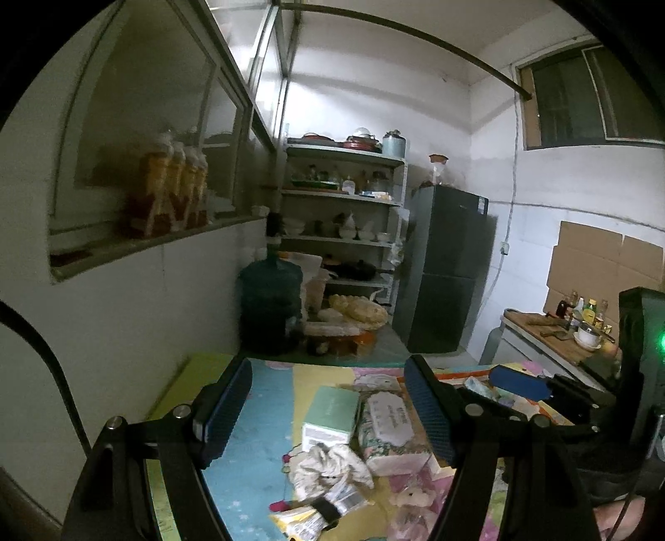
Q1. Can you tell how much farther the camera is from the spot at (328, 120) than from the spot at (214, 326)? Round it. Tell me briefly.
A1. By about 1.33 meters.

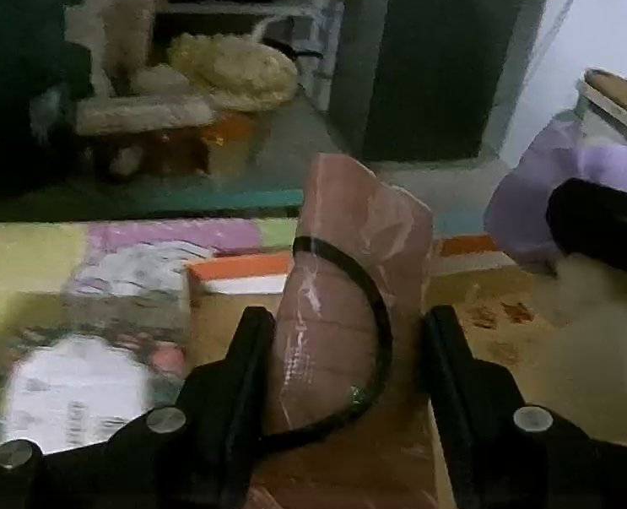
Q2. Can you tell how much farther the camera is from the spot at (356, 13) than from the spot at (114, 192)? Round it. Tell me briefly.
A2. By about 1.05 meters.

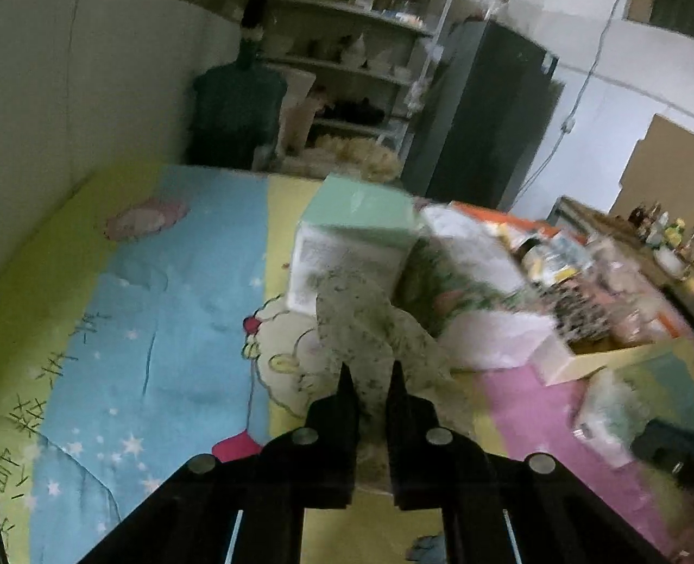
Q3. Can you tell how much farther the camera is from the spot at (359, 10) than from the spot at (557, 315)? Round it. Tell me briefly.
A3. By about 1.14 meters.

